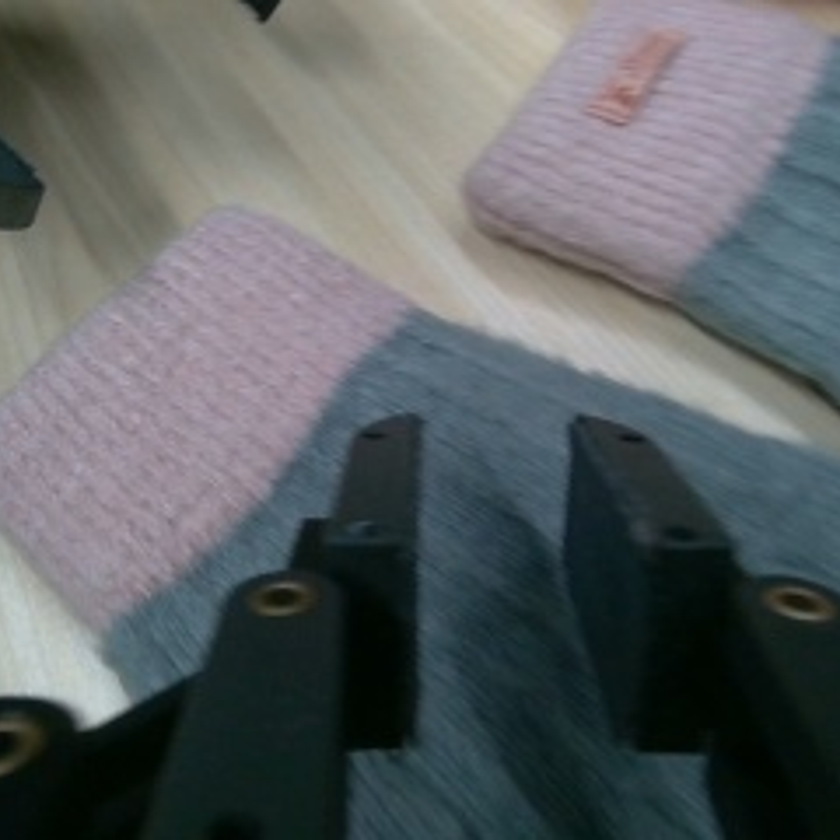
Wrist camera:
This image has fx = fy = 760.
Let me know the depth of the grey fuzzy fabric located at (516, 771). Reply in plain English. It's 108mm away.
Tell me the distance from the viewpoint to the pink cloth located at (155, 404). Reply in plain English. Estimated at 138mm.
